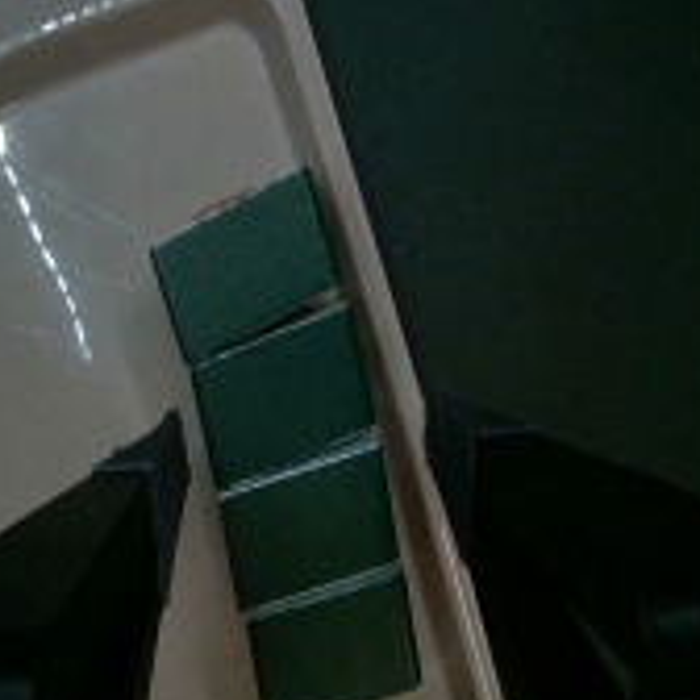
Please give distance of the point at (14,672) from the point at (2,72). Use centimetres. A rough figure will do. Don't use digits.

Fourteen centimetres

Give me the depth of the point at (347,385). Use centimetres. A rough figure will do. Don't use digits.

Fifteen centimetres

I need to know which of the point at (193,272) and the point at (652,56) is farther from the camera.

The point at (652,56)

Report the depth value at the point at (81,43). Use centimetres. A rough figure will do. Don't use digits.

Seventeen centimetres

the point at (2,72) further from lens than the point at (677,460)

No

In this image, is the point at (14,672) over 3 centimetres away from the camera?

Yes

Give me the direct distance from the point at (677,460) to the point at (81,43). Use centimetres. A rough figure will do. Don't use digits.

Nineteen centimetres

